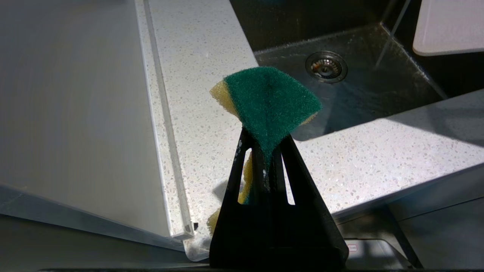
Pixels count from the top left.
### How broad is the round drain?
~11.6 cm.

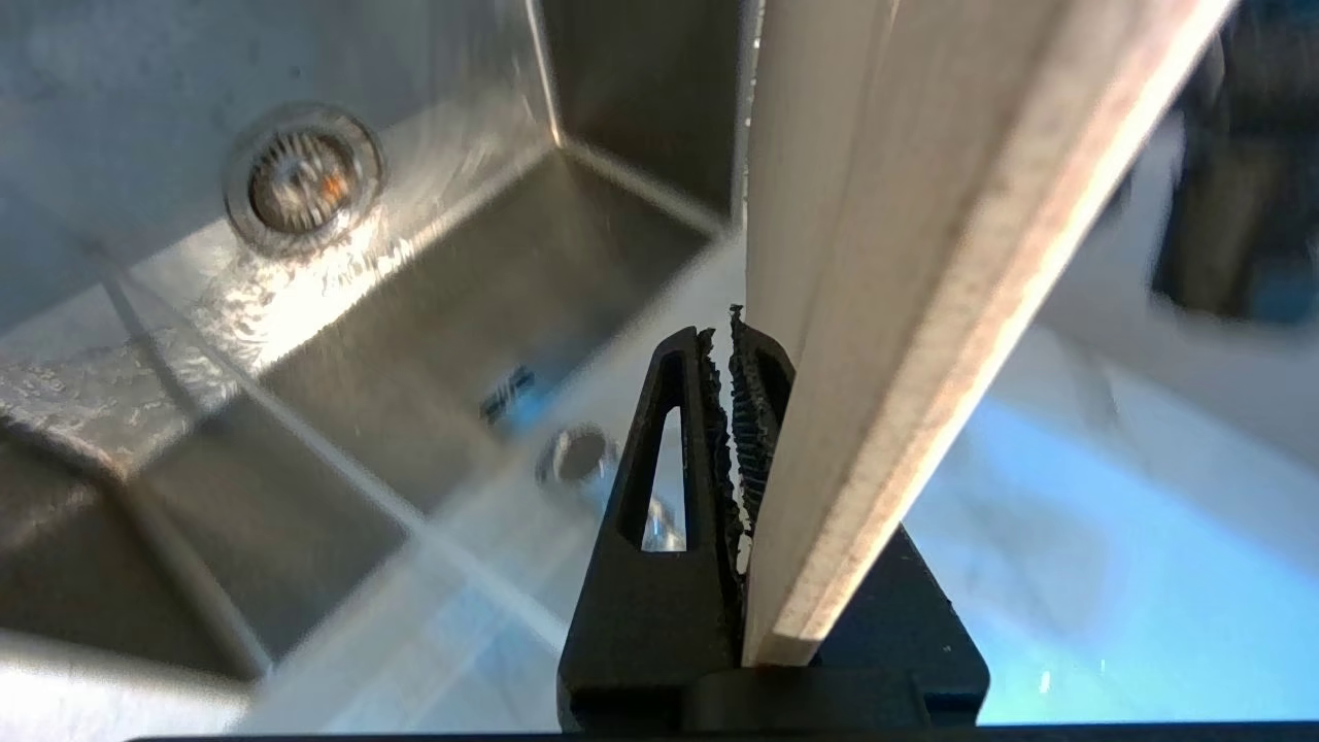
### How broad is the drain near [304, 176]?
~11.7 cm.

